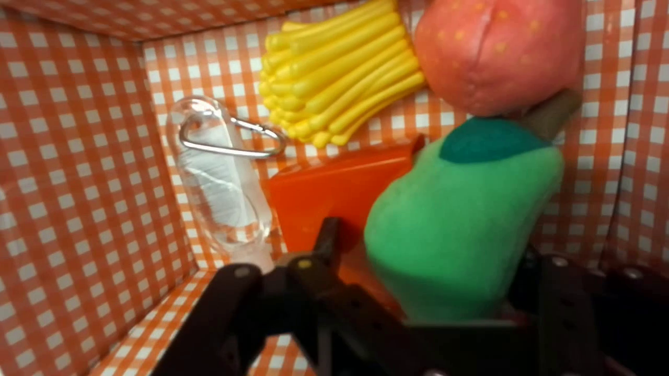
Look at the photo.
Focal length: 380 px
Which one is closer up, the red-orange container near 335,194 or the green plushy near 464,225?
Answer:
the green plushy
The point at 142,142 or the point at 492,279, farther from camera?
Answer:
the point at 142,142
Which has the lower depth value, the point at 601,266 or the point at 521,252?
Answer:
the point at 521,252
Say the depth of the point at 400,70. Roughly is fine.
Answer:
6 inches
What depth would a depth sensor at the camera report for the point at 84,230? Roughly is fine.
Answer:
7 inches
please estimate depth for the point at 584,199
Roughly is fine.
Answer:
7 inches
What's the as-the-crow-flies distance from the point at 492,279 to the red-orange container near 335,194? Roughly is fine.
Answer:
3 inches
